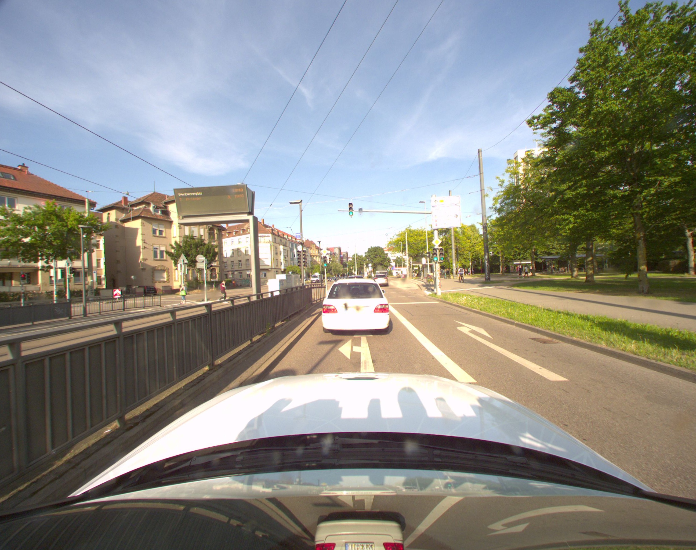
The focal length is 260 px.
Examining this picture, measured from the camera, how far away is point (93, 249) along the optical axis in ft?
113

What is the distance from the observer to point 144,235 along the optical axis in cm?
4162

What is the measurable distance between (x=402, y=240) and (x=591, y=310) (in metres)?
57.7

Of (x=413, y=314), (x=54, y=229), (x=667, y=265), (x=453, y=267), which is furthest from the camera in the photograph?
(x=453, y=267)

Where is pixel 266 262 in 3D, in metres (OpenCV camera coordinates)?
(-24.11, -3.04, 72.60)

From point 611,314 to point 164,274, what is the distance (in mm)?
53801

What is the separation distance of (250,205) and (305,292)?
17.6 ft

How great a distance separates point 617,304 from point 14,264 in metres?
50.6

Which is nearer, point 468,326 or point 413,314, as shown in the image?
point 468,326

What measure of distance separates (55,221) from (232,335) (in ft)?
108

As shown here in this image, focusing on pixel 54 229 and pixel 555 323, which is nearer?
pixel 555 323

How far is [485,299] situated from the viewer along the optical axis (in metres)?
12.3

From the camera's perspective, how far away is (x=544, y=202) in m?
13.1

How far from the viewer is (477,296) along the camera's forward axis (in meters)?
13.8

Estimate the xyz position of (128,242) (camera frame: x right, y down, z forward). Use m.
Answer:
(-36.74, -5.00, 42.60)

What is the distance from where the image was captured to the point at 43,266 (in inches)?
1197

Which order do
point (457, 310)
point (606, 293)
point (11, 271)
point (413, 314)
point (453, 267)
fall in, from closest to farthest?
point (413, 314)
point (457, 310)
point (606, 293)
point (11, 271)
point (453, 267)

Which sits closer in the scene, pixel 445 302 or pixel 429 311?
pixel 429 311

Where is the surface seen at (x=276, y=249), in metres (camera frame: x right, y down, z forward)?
(-22.74, -7.12, 77.45)

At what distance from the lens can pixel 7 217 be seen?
23.9 m

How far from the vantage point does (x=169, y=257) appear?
44.9 metres

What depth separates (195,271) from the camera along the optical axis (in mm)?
47128

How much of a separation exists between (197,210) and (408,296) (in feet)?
48.4
